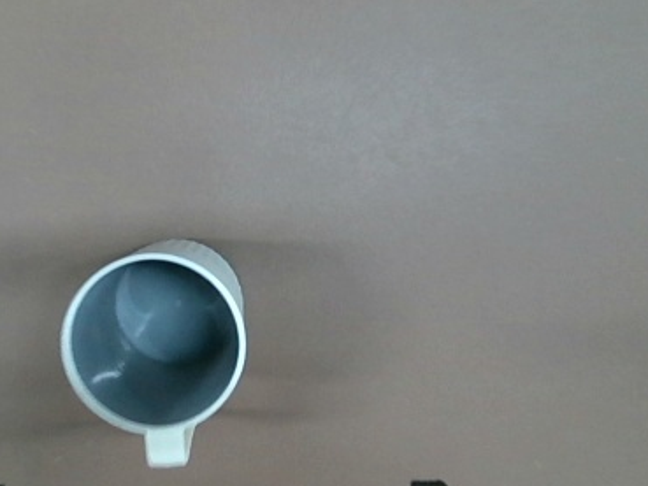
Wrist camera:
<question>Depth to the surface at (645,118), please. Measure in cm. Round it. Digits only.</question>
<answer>41</answer>
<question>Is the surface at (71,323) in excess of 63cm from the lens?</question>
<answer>No.</answer>
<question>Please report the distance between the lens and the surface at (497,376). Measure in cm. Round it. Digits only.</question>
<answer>42</answer>
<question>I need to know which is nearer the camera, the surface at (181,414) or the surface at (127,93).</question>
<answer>surface at (181,414)</answer>
